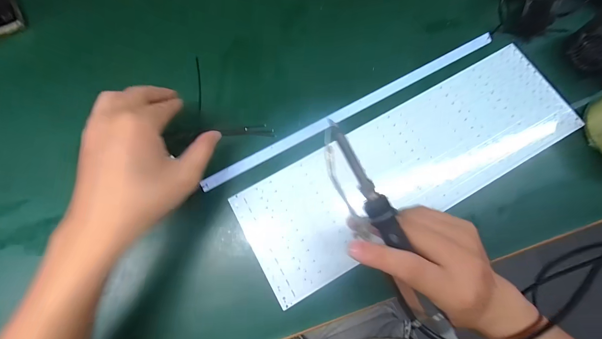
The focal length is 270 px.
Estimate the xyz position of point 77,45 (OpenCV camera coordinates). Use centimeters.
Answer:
(-30.2, -16.8, 36.6)

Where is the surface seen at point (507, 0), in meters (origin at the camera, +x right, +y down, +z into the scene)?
(0.278, -0.229, 0.367)

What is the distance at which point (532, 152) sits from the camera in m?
0.314

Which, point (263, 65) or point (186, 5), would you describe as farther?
point (186, 5)

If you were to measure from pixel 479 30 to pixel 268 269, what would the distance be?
391 millimetres

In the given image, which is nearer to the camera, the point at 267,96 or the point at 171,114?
the point at 171,114

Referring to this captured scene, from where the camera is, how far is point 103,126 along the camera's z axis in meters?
0.205

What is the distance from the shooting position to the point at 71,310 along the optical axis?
18.9cm

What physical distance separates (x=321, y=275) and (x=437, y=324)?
0.111m

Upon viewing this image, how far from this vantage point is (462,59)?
343mm

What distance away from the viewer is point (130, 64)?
438 millimetres

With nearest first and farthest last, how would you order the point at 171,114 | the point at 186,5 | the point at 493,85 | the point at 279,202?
the point at 171,114
the point at 279,202
the point at 493,85
the point at 186,5

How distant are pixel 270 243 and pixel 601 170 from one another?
1.264 feet

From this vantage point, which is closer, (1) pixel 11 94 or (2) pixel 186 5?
(1) pixel 11 94

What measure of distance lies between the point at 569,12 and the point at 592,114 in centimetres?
15.6

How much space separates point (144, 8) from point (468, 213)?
1.806 ft

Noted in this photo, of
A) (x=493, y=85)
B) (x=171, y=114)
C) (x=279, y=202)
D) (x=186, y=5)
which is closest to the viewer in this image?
(x=171, y=114)

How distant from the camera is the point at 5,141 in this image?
13.29 inches

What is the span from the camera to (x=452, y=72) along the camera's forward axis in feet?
1.114

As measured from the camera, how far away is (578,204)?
0.314 m

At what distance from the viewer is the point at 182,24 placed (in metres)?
0.494

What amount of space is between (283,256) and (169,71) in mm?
407

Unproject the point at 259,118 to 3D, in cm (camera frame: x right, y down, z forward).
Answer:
(-5.1, -6.3, 33.2)
